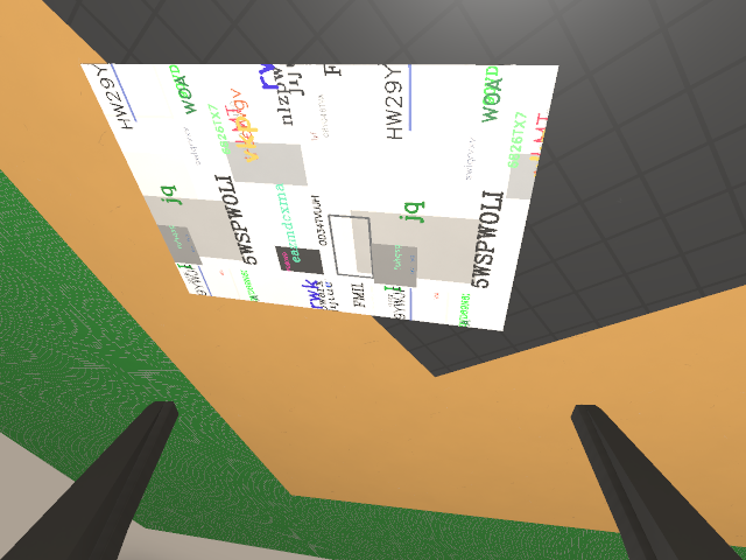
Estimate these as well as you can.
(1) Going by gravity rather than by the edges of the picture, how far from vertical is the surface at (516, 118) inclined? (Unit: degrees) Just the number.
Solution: 90
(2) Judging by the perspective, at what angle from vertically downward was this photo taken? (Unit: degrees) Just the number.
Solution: 44
